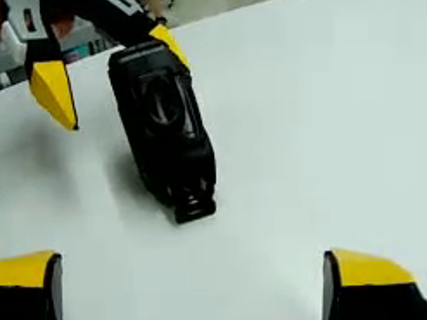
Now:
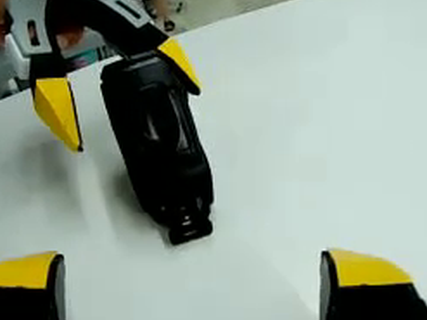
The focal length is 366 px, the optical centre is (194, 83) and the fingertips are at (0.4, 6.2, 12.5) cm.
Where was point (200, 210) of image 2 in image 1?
[205, 191]
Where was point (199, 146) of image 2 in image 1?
[203, 129]
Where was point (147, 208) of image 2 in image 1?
[152, 189]
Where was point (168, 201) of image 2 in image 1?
[173, 182]
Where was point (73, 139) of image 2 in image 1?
[71, 123]
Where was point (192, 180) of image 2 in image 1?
[196, 161]
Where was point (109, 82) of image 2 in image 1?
[117, 68]
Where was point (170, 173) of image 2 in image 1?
[174, 155]
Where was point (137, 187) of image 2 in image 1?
[142, 168]
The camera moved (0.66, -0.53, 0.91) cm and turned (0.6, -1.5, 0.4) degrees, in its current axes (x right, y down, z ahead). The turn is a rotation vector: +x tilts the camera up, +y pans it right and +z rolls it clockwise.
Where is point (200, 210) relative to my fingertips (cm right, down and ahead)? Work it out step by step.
In image 1: (205, 191)
Lens distortion: too large to triangulate
Depth: about 18.9 cm
Right of the camera: about 0.3 cm
Down from the camera: about 6.9 cm
From the fingertips = (right, down, depth) - fingertips = (0.3, 6.9, 18.9) - (0.4, 6.2, 12.5) = (-0.1, 0.7, 6.4) cm
Between the fingers? no
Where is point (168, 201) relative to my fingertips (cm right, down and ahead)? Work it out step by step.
In image 1: (173, 182)
Lens distortion: too large to triangulate
Depth: about 19.0 cm
Right of the camera: about -1.4 cm
Down from the camera: about 6.4 cm
From the fingertips = (right, down, depth) - fingertips = (-1.4, 6.4, 19.0) - (0.4, 6.2, 12.5) = (-1.8, 0.2, 6.5) cm
Between the fingers? no
